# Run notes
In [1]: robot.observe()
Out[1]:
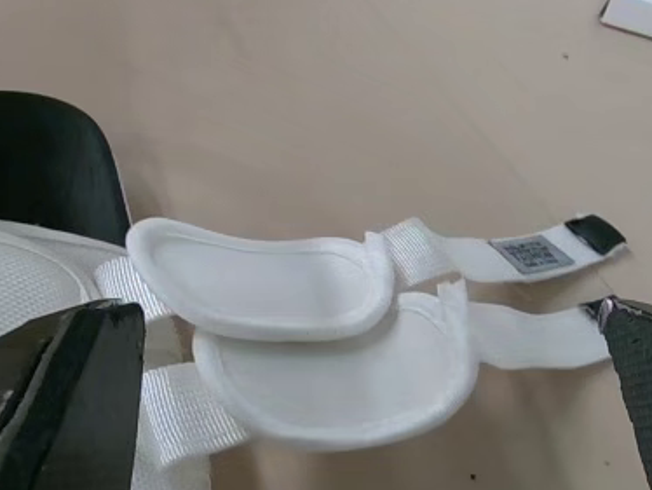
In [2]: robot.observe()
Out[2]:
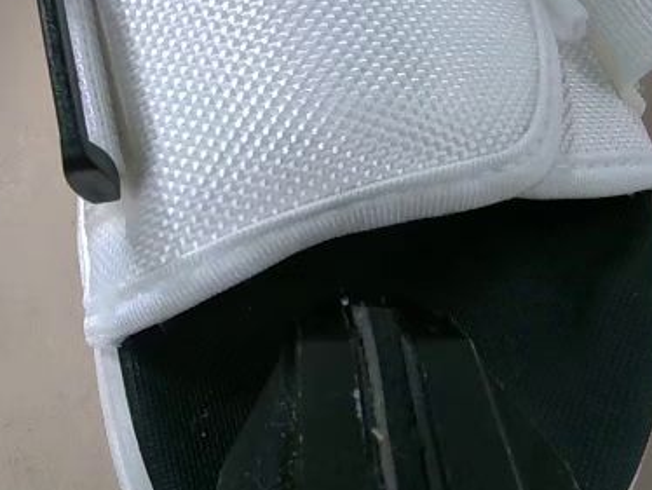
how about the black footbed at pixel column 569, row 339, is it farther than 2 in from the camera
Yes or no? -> yes
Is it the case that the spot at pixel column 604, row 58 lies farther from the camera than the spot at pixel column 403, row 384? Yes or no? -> yes
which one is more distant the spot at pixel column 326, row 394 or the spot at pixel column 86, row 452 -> spot at pixel column 86, row 452
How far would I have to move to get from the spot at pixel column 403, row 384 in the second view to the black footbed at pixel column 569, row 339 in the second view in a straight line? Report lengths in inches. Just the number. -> 1.9
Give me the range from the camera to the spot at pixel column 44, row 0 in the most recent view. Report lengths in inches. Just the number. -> 3.1
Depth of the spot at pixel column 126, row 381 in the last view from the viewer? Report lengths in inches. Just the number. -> 3.7
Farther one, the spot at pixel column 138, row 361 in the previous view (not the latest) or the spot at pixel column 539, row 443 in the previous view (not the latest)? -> spot at pixel column 539, row 443 in the previous view (not the latest)
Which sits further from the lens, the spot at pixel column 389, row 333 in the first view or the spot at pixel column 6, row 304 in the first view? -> spot at pixel column 389, row 333 in the first view
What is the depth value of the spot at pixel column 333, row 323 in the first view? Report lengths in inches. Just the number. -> 7.0
